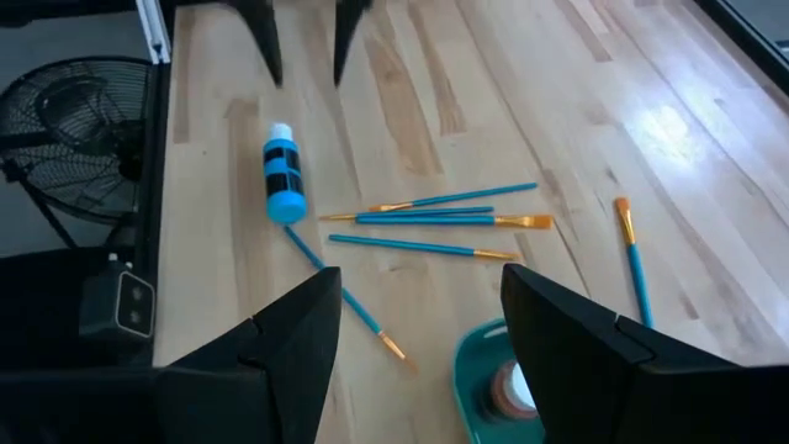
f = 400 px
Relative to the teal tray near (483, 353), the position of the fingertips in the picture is higher.
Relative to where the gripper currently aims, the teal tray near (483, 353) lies 5.4cm to the right and 13.5cm down.
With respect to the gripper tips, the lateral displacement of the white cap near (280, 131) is 11.9cm to the left.
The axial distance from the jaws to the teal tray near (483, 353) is 13.9cm.
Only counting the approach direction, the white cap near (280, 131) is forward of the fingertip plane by 29.5cm.
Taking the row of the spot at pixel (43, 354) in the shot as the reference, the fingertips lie above it.
